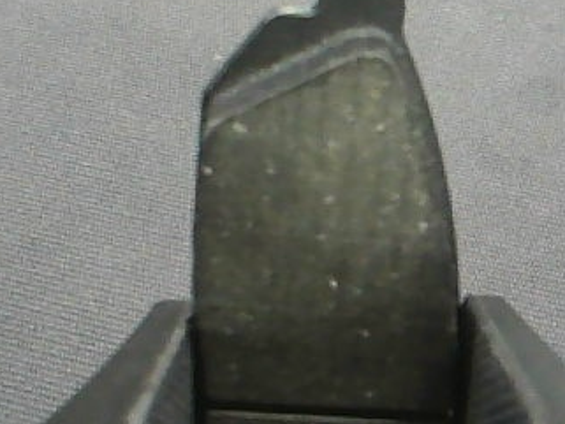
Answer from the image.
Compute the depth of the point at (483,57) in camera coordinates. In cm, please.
40.9 centimeters
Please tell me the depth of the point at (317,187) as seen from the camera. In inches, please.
4.2 inches
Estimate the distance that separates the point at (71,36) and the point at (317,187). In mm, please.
345 millimeters
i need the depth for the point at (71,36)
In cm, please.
42.5 centimeters
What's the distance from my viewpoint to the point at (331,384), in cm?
11.3 centimeters
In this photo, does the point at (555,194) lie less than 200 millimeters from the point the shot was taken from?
No
